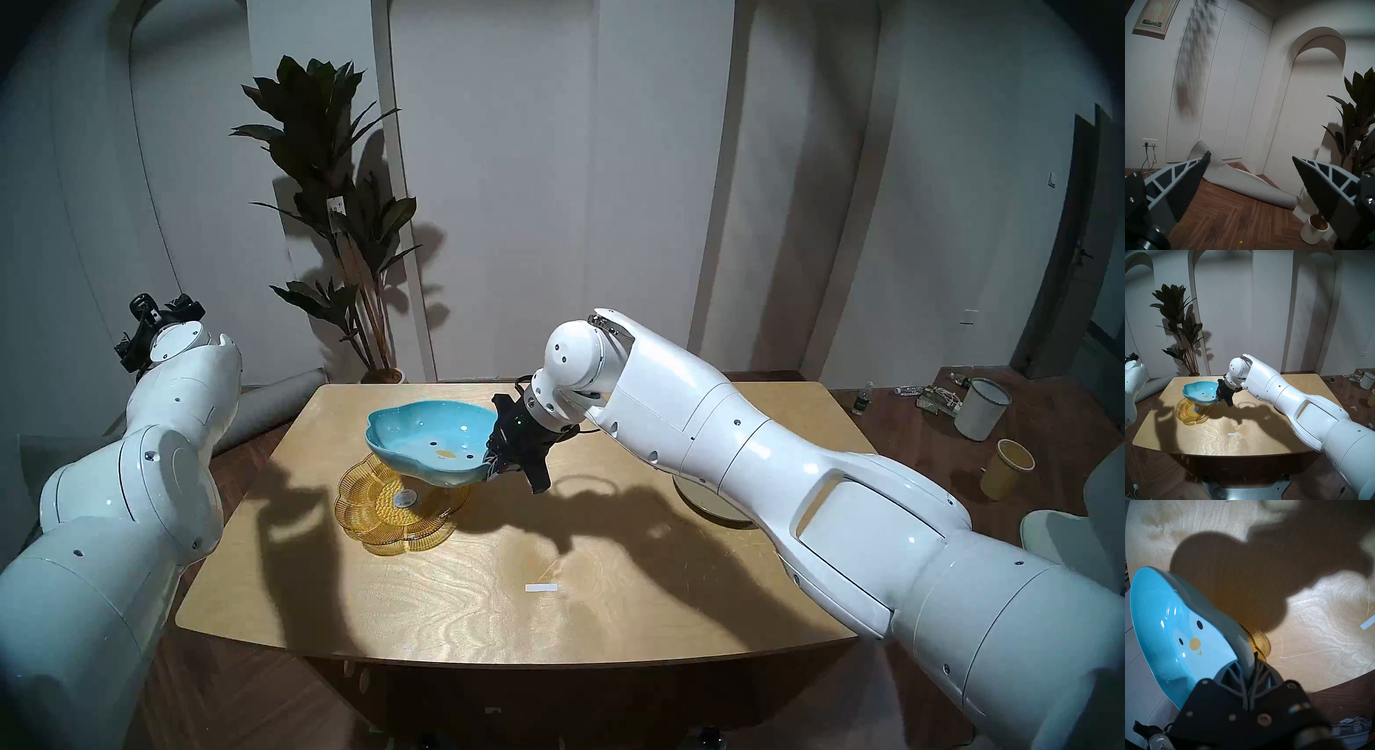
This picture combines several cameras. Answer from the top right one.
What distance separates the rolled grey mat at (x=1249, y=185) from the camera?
The depth is 142.5 centimeters.

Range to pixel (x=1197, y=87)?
Maybe 149.7 centimeters.

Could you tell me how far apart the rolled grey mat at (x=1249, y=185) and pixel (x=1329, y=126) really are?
I get 109.2 centimeters.

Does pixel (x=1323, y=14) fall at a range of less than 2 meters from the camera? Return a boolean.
true

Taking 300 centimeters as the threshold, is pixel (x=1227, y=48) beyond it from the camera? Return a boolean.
false

